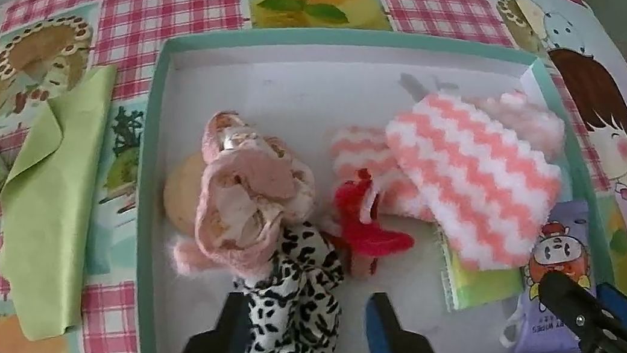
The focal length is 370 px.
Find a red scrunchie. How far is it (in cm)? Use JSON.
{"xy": [366, 228], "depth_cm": 18.1}
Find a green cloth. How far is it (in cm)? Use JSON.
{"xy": [53, 204], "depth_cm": 19.7}
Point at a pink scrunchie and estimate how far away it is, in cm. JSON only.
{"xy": [245, 204], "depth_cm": 15.8}
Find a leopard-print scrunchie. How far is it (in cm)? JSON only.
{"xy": [291, 338], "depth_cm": 16.3}
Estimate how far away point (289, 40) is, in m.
0.23
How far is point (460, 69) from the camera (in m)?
0.26
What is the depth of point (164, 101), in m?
0.21
